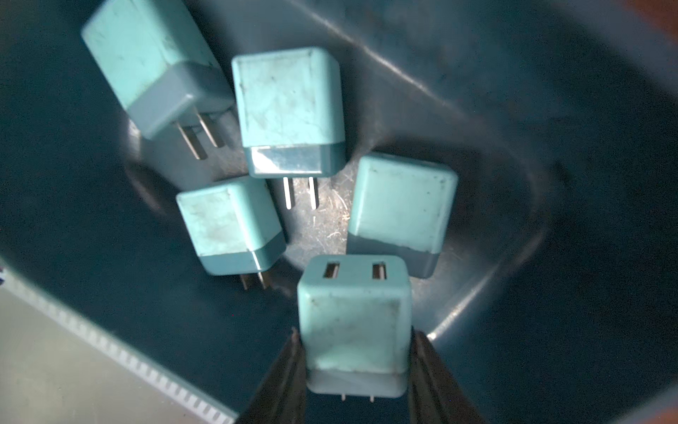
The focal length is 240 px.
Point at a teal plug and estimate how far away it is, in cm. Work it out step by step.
Position in the image: (403, 196)
Opposite edges: (353, 203), (447, 225)
Size in the image = √((447 - 353)² + (225 - 203)²) = 97 px
Actual size ≈ 3.9 cm
Distance = focal length × actual size / size in the image = 240 × 3.9 / 97 = 9.6 cm
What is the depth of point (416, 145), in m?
0.117
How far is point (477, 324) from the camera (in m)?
0.135
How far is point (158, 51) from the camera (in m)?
0.095
